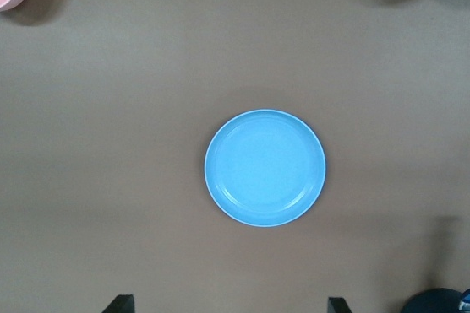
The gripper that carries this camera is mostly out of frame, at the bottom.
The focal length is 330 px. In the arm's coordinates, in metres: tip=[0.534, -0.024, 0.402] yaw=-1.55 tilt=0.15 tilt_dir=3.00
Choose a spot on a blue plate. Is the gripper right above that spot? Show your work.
Blue plate: at (265, 157)
Going straight down, the gripper lands at: (252, 160)
Offset right in the picture ≈ 0.023 m
Offset up in the picture ≈ 0.006 m
Picture right, in the arm's axes = (cos(yaw), sin(yaw)) = (cos(-1.55), sin(-1.55)) = (0.021, -1.000)
Picture up, in the arm's axes = (-sin(yaw), cos(yaw)) = (1.000, 0.021)
Move = offset right × picture right + offset up × picture up = 0.023 × (0.021, -1.000) + 0.006 × (1.000, 0.021) = (0.006, -0.023) m
Target = tip + move = (0.534, -0.024) + (0.006, -0.023) = (0.540, -0.047) m
Length of the move = √(0.006² + (-0.023)²) = 0.024 m
Lined up (within 0.02 m)? 0.024 ≥ 0.02, so no
